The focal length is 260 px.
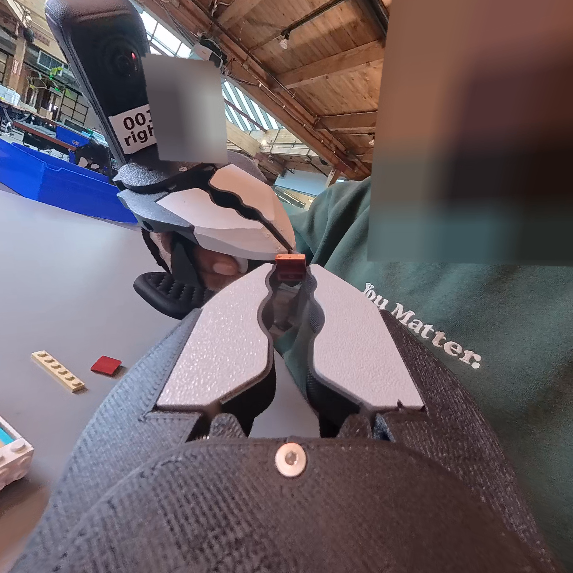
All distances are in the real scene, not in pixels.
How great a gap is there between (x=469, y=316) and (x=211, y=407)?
22.4 centimetres

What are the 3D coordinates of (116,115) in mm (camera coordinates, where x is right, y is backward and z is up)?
(-112, -170, 112)

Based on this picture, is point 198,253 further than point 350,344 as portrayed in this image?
Yes

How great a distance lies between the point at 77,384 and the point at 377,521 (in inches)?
8.84

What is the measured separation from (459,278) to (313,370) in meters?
0.21

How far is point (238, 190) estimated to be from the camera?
16.8cm

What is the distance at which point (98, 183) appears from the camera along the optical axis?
0.69m

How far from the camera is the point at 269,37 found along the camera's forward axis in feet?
13.13

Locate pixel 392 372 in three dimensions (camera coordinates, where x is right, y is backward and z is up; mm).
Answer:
(30, -71, -24)

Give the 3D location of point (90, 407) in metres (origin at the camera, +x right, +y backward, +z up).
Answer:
(-0.137, -0.183, -0.084)

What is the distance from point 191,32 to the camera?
13.559 ft

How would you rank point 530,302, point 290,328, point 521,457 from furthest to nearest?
point 290,328
point 530,302
point 521,457

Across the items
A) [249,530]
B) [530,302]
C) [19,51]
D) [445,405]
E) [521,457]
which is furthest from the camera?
[19,51]

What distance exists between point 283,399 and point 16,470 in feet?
0.68

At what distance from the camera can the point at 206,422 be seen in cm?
6.3

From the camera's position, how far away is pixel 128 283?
37.9cm

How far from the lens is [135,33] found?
146mm

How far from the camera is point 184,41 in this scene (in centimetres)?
417.7

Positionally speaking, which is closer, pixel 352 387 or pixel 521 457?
pixel 352 387

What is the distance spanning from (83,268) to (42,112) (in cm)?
715.1

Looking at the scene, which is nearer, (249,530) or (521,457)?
(249,530)

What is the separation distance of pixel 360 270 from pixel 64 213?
61.7 cm

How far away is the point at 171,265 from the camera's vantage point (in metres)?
0.18
